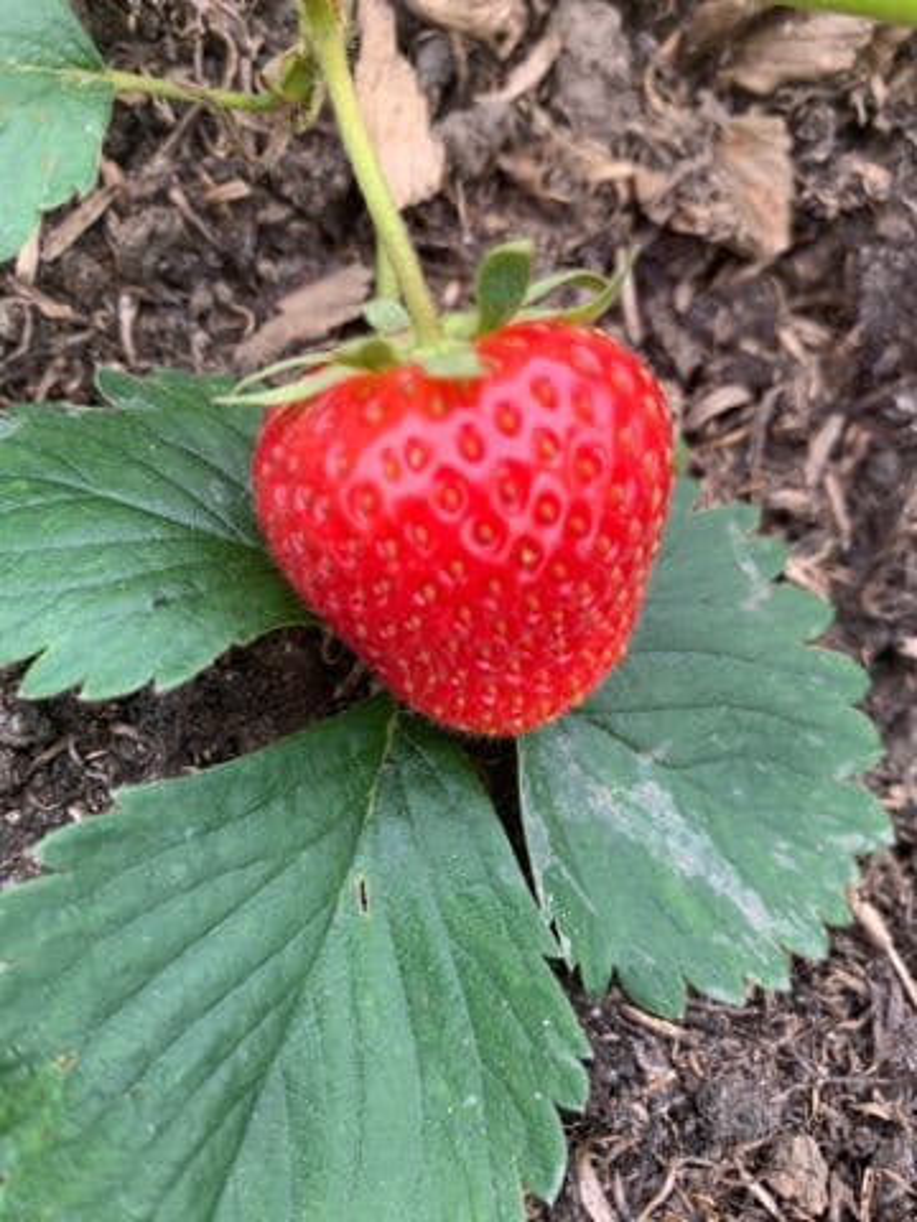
Given the ripe red strawberry near <475, 520> and the green stem near <184, 90>, return the one closer to the camera.
[1] the ripe red strawberry [2] the green stem
Answer: [1]
How wide is the green leaf near <704, 782>, for grasping purposes?
[1] 3 centimeters [2] 5 centimeters
Answer: [2]
I'm about to grab the ripe red strawberry near <475, 520>. How wide is it?
[1] 3 centimeters [2] 11 centimeters [3] 6 centimeters [4] 20 centimeters
Answer: [1]
I want to know how far the green sepal near <579, 281> is from the camera.
[1] 39 centimeters [2] 19 centimeters [3] 80 centimeters
Answer: [2]
Measure longest side of the strawberry calyx near <454, 342>.
[1] 2 centimeters [2] 4 centimeters
Answer: [2]
Camera distance of the strawberry calyx near <454, 342>?
[1] 18 centimeters [2] 10 centimeters
Answer: [1]
whats closer to the camera the wood chip near <798, 49> or the green leaf near <704, 782>
[1] the green leaf [2] the wood chip
Answer: [1]
